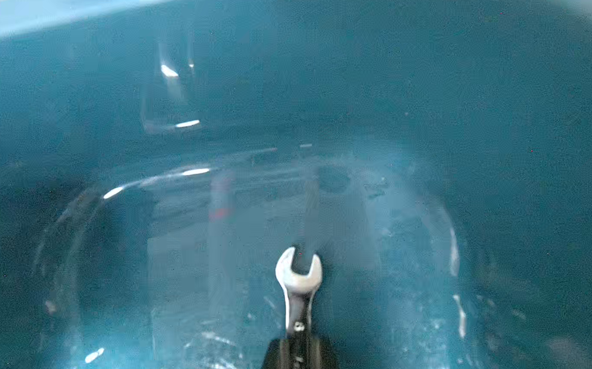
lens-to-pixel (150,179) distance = 90 mm.
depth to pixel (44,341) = 99 mm.
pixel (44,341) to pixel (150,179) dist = 66 mm.
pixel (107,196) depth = 92 mm.
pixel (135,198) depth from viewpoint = 91 mm.
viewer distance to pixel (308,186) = 80 mm.
